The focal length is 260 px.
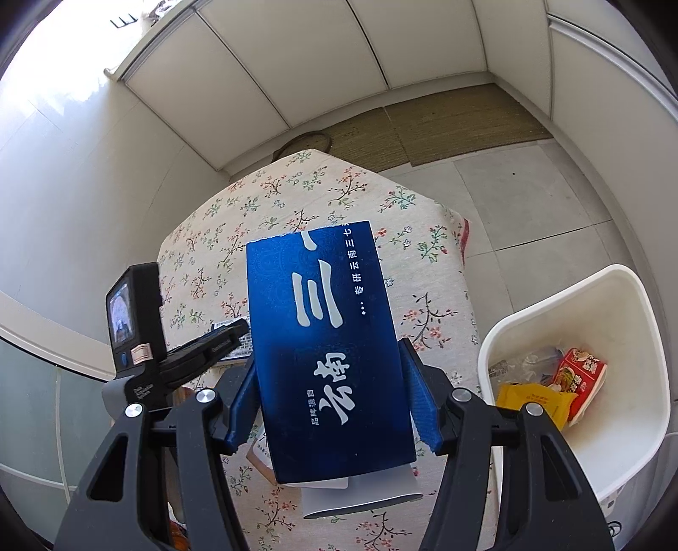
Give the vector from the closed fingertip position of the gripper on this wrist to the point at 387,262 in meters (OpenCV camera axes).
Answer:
(0.055, -0.055, 0.143)

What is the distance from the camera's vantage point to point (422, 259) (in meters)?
0.256

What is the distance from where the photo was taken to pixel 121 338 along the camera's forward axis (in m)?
0.148

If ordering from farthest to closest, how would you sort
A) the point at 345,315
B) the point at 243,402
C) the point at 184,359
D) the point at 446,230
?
the point at 446,230 > the point at 184,359 > the point at 345,315 > the point at 243,402

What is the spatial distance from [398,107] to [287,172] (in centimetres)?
67.2

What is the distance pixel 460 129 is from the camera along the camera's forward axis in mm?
635

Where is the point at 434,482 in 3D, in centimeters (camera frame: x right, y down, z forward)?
(8.6, 17.2, 16.2)

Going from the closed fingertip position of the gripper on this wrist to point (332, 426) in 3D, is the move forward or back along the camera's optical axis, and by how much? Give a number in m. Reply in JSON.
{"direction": "back", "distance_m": 0.042}

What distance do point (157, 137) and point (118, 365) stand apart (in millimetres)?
968

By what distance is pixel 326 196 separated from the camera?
35.8 centimetres

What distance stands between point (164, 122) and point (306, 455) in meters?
1.160

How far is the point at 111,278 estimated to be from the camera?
525mm

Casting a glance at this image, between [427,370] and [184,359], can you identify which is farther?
[184,359]

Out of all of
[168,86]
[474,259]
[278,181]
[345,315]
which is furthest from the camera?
[168,86]

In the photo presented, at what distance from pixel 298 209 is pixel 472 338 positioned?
286 mm

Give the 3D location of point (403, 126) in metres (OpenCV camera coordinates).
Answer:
(0.230, -0.511, 0.740)

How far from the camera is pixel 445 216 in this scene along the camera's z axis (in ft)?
0.937

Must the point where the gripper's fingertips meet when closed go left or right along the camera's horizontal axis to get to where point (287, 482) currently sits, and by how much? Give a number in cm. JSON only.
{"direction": "left", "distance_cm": 1.9}

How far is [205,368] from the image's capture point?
0.172m

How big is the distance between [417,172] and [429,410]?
685mm

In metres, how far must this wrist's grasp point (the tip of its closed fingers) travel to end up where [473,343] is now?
0.145

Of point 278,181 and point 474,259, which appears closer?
point 278,181

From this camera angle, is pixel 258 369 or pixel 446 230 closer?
pixel 258 369

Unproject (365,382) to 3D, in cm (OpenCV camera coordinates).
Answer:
(1.2, 3.9, 9.3)

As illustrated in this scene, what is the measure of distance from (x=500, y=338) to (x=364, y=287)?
16.9 centimetres

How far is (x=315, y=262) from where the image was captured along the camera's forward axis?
0.108 m

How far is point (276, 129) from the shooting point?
873mm
